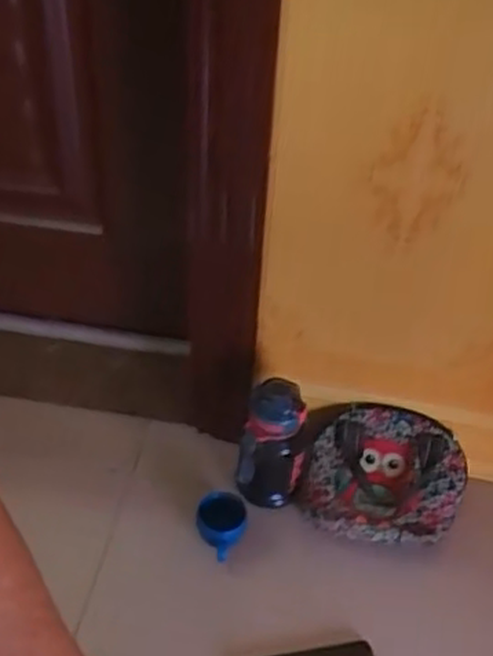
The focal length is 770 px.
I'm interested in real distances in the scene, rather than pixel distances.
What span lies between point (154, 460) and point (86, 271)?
1.189 feet

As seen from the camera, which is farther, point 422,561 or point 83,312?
point 83,312

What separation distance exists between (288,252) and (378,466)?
0.322m

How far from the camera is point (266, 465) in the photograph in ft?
3.496

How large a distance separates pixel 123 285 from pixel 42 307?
14.4 centimetres

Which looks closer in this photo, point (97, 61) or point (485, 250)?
point (485, 250)

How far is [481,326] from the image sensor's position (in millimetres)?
945

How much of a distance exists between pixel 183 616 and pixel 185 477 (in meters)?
0.206

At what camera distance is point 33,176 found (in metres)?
1.102

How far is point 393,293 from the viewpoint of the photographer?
3.126 ft

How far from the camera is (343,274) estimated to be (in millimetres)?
964

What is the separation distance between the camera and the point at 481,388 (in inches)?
39.42

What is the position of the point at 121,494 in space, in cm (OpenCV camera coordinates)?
(-17.2, 22.9, 105.3)

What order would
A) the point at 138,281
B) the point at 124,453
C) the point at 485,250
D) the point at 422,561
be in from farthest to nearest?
the point at 138,281 > the point at 124,453 > the point at 422,561 > the point at 485,250

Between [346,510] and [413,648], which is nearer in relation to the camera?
[413,648]

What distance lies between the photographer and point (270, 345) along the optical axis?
1.051 m

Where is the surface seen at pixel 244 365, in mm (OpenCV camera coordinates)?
(-3, 57, 1184)

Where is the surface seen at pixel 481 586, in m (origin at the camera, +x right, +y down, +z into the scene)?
(0.299, 0.331, 0.988)

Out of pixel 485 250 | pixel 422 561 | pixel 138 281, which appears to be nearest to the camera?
pixel 485 250

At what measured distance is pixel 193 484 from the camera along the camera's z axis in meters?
1.068

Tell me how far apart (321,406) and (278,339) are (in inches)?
4.86

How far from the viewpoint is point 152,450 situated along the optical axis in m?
1.125

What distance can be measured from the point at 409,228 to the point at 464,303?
0.125 m
